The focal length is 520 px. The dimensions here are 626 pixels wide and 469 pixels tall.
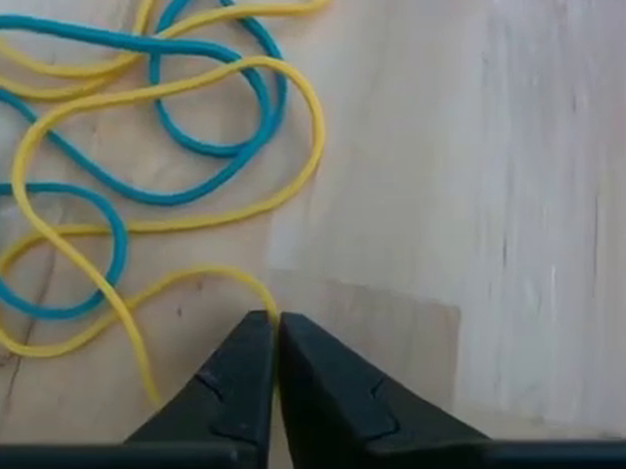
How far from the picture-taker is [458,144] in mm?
116

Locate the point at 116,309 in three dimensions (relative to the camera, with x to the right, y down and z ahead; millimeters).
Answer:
(-38, 14, 96)

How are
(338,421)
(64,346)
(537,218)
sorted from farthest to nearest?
(537,218) > (64,346) > (338,421)

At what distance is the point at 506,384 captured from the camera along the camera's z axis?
0.10 m

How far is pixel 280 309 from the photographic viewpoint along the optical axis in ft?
0.34

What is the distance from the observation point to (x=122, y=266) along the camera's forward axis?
9.9 cm

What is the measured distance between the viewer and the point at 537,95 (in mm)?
122

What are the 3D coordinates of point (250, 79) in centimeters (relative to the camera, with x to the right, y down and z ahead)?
(-1.4, -3.3, 11.2)

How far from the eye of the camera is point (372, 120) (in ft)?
0.38

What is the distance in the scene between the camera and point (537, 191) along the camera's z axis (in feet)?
0.38

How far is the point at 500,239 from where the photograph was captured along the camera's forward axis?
11.2cm

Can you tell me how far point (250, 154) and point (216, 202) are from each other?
1.2 cm

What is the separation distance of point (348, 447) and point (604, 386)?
2.60 inches

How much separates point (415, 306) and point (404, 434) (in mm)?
45

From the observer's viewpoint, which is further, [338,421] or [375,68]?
[375,68]

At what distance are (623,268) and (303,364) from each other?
0.07 meters

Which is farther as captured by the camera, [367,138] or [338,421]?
[367,138]

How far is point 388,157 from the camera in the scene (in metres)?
0.11

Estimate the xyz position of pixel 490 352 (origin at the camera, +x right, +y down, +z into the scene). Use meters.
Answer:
(0.034, 0.023, 0.106)

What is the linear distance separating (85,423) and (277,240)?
5.1 centimetres

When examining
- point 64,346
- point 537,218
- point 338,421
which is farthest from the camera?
point 537,218
